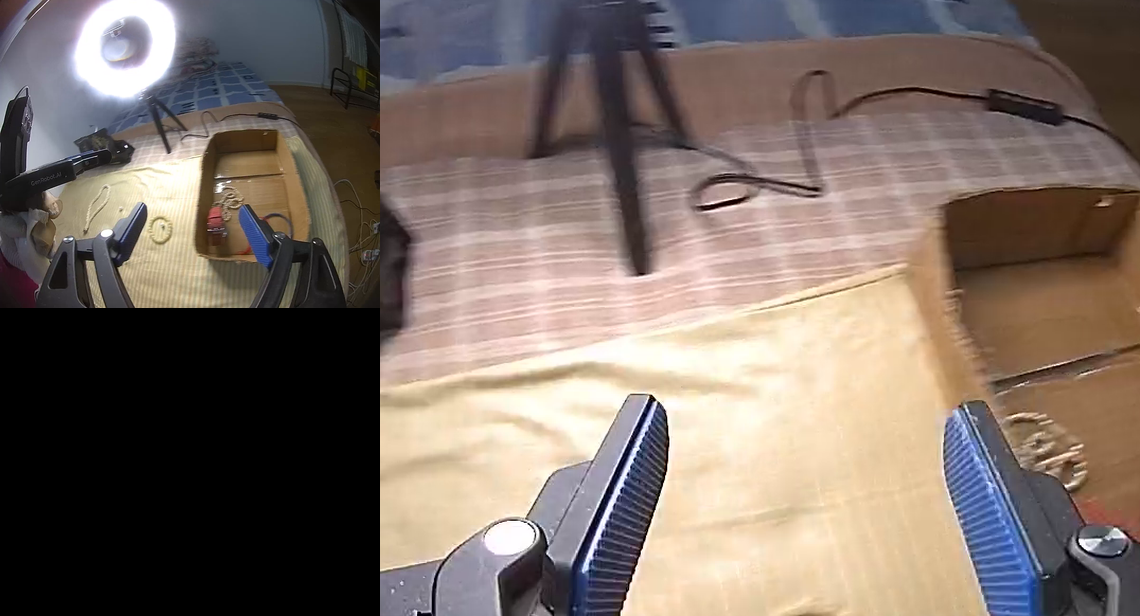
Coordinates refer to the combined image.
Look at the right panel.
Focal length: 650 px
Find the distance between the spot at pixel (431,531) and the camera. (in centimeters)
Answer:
26.9 centimeters
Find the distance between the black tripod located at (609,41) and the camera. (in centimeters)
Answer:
30.5 centimeters
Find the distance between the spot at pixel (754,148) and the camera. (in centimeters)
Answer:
44.3 centimeters
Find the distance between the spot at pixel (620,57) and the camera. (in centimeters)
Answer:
31.3 centimeters
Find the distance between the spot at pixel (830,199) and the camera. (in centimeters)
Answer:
42.2 centimeters
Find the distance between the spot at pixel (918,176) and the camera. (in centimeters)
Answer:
44.3 centimeters
